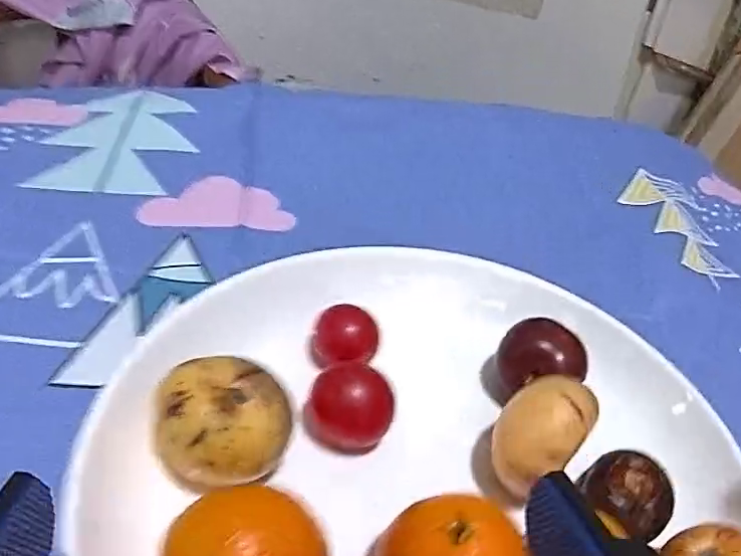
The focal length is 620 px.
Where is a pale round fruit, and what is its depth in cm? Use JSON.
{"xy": [222, 428], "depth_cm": 18.1}
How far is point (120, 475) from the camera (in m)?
0.18
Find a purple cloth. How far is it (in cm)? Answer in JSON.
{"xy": [133, 24], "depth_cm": 84.1}
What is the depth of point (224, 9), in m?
1.15
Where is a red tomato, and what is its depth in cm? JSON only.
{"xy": [349, 410], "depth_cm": 20.9}
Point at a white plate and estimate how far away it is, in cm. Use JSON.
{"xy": [445, 310], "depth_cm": 26.8}
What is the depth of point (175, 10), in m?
0.85
